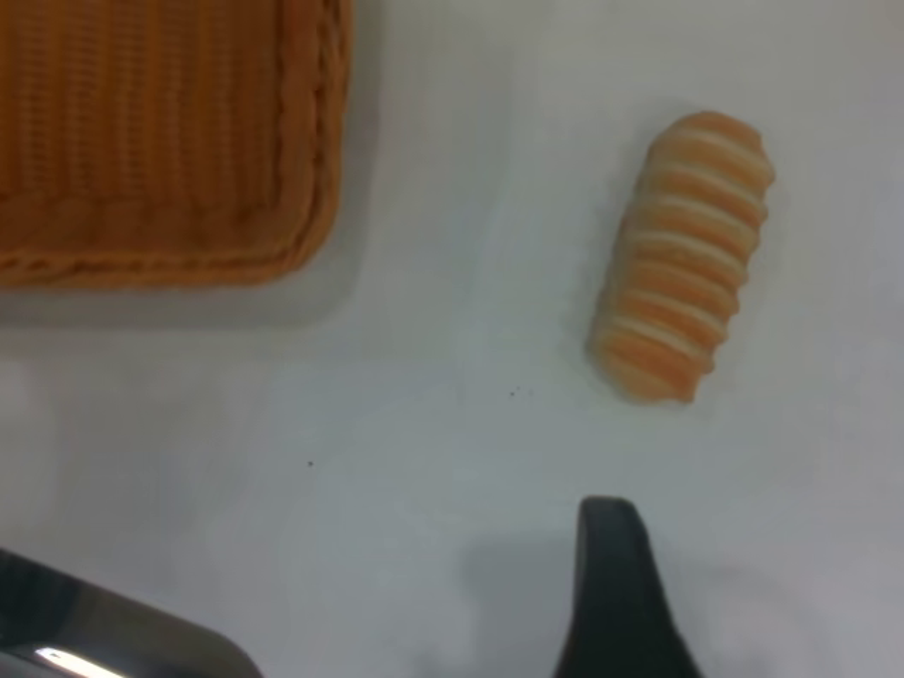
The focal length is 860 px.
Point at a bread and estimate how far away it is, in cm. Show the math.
Location: (685, 254)
Edges: (637, 400), (726, 115)
Apparent size = √((726 − 637)² + (400 − 115)²) = 299 px
Physical size ≈ 14.6 cm
Depth = focal length × physical size / apparent size = 860 × 14.6 / 299 = 42.0 cm
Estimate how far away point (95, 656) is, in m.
0.39
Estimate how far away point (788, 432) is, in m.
0.42
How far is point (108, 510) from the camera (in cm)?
40.9
